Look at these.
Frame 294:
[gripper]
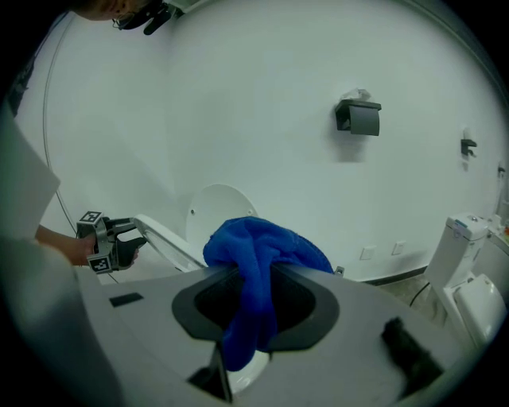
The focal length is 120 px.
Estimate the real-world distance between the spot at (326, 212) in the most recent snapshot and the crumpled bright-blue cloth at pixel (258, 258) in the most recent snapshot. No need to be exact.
Going straight from the spot at (326, 212) in the most recent snapshot to the crumpled bright-blue cloth at pixel (258, 258) in the most recent snapshot covers 0.56 meters.
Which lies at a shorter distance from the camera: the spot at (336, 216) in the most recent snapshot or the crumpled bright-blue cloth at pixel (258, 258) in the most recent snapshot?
From the camera's viewpoint, the closer of the spot at (336, 216) in the most recent snapshot and the crumpled bright-blue cloth at pixel (258, 258) in the most recent snapshot is the crumpled bright-blue cloth at pixel (258, 258) in the most recent snapshot.
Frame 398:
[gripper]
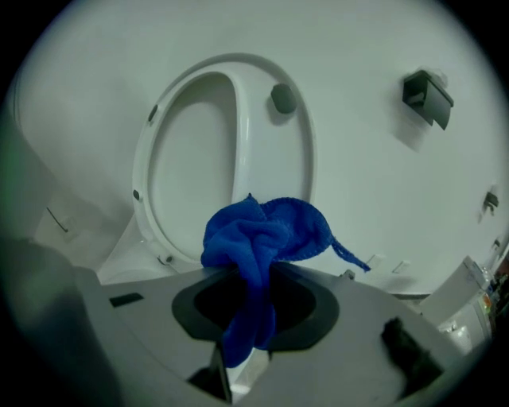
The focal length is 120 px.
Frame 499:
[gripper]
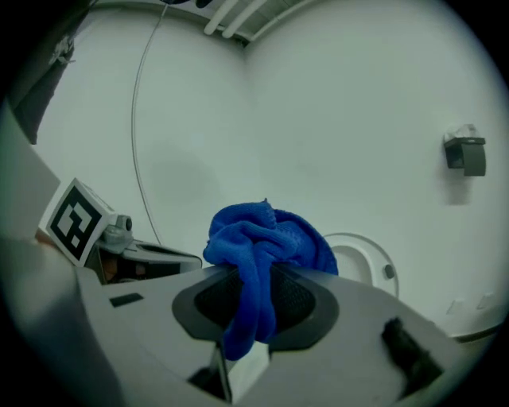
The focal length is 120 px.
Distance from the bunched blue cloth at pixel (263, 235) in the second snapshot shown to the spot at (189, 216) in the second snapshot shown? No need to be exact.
The distance of the spot at (189, 216) in the second snapshot shown from the bunched blue cloth at pixel (263, 235) in the second snapshot shown is about 0.15 meters.
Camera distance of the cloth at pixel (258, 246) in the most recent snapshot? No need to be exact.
The camera depth at the cloth at pixel (258, 246) in the most recent snapshot is 0.10 meters.
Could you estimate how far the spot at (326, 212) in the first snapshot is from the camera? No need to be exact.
The camera sees the spot at (326, 212) in the first snapshot at a depth of 0.54 meters.
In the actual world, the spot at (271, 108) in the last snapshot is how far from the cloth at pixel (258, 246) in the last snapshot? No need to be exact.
The straight-line distance between the spot at (271, 108) in the last snapshot and the cloth at pixel (258, 246) in the last snapshot is 0.96 meters.
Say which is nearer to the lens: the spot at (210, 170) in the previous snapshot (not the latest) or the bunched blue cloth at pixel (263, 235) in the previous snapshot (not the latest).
The spot at (210, 170) in the previous snapshot (not the latest) and the bunched blue cloth at pixel (263, 235) in the previous snapshot (not the latest) differ in depth, and the closer of them is the bunched blue cloth at pixel (263, 235) in the previous snapshot (not the latest).
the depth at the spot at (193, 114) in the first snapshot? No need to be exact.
The spot at (193, 114) in the first snapshot is at a depth of 0.60 meters.
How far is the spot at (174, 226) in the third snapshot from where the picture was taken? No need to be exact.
Looking through the camera, the spot at (174, 226) in the third snapshot is about 0.48 meters away.
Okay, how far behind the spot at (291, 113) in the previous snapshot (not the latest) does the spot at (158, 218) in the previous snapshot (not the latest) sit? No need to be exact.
Along the optical axis, the spot at (158, 218) in the previous snapshot (not the latest) is offset behind the spot at (291, 113) in the previous snapshot (not the latest) by 0.13 meters.
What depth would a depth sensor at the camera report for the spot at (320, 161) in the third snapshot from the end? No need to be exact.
The camera depth at the spot at (320, 161) in the third snapshot from the end is 0.48 meters.
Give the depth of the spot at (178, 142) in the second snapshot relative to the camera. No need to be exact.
From the lens, the spot at (178, 142) in the second snapshot is about 0.17 meters away.
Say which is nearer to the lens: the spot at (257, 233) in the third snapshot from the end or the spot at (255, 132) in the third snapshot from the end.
When the spot at (257, 233) in the third snapshot from the end and the spot at (255, 132) in the third snapshot from the end are compared by distance to the camera, the closer is the spot at (257, 233) in the third snapshot from the end.
